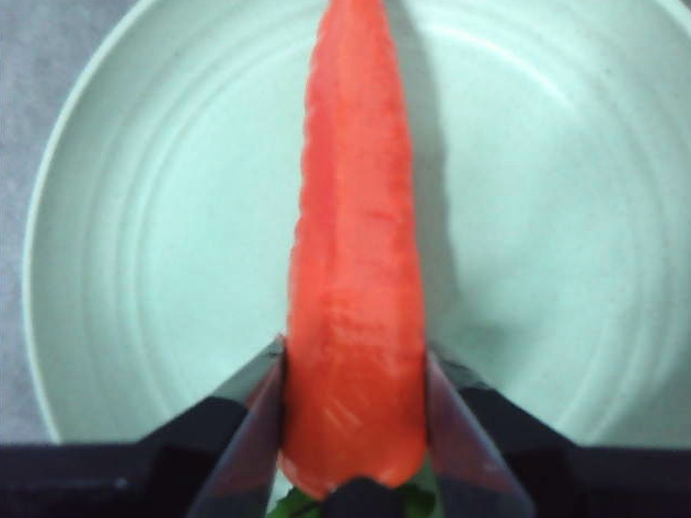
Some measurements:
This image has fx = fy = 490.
Camera distance of the surface at (229,179)?
Answer:
163 mm
Point to the plate, then give the depth in mm.
Answer:
(137,214), 171 mm
How far is the surface at (286,448) from the carrot seen at (352,257)?
Answer:
46 mm
Looking at this photo, is the surface at (241,100) or the surface at (598,217) farther from where the picture was taken?
Answer:
the surface at (241,100)
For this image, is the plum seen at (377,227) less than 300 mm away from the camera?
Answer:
I don't see a plum.
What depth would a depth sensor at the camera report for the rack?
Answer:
I can't see the rack here.
